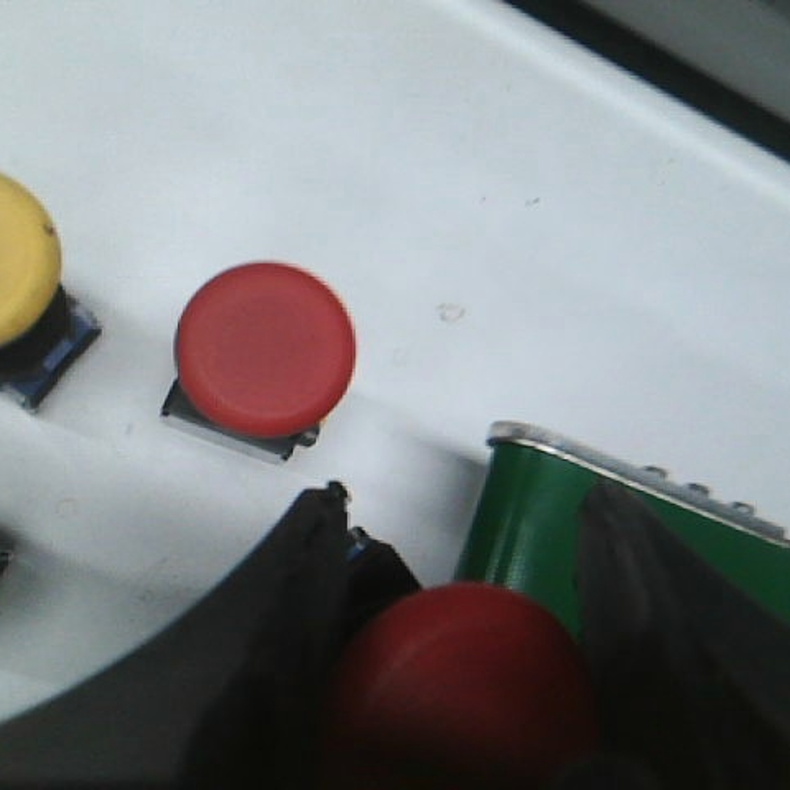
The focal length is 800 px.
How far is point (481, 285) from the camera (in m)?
0.278
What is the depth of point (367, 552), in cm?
20.0
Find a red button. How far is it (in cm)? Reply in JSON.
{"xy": [267, 344], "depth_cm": 17.6}
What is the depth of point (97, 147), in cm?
24.6
